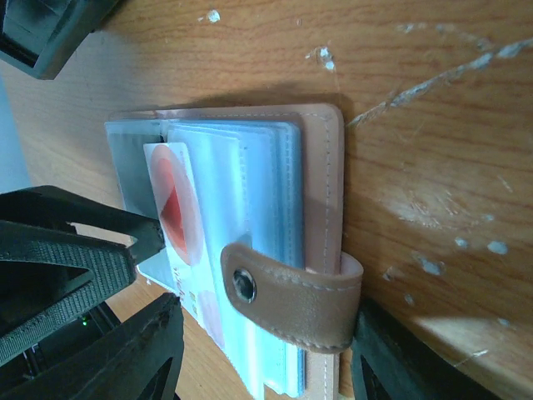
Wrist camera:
In the wrist view, how should the gripper be shifted to sit in line with the snap strap at (x=291, y=295)? A rough figure will do. The offset is 5 mm to the right and 17 mm up.
to reach the tan cover at (x=321, y=192) the gripper should move how much each direction in its frame
A rough figure will do. 13 mm to the right, 34 mm up and 8 mm forward from the fingertips.
